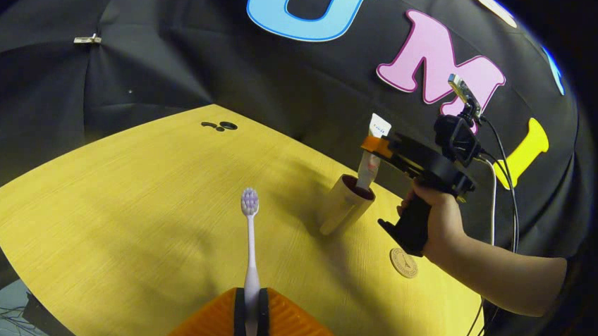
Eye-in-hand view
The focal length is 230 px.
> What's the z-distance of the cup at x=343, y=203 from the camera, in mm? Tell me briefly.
The cup at x=343, y=203 lies at roughly 364 millimetres from the camera.
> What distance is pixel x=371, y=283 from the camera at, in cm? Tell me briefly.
Looking through the camera, pixel x=371, y=283 is about 33.7 centimetres away.
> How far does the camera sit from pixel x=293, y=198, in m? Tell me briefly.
From where the picture was taken, pixel x=293, y=198 is about 0.457 metres away.
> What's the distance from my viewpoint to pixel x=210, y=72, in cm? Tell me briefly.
Looking through the camera, pixel x=210, y=72 is about 61.3 centimetres away.
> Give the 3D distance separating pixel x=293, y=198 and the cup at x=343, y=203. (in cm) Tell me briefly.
Going straight from pixel x=293, y=198 to the cup at x=343, y=203 covers 12.7 centimetres.
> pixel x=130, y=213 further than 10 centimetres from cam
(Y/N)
Y
